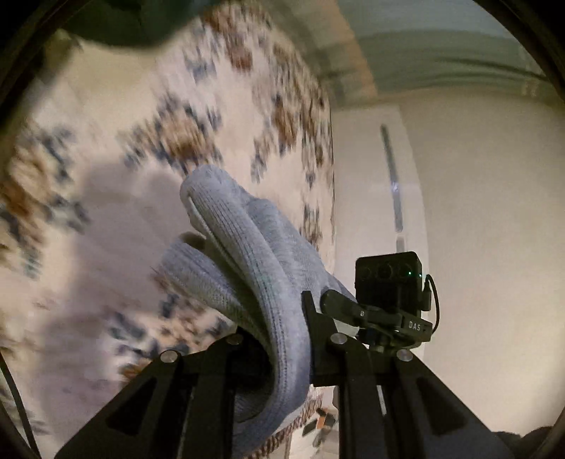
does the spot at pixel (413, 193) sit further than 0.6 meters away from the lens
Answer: Yep
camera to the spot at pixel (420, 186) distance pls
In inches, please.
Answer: The spot at pixel (420, 186) sits about 36.6 inches away.
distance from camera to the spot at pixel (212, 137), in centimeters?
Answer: The depth is 44.5 centimeters.
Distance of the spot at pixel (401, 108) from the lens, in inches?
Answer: It's 41.0 inches away.
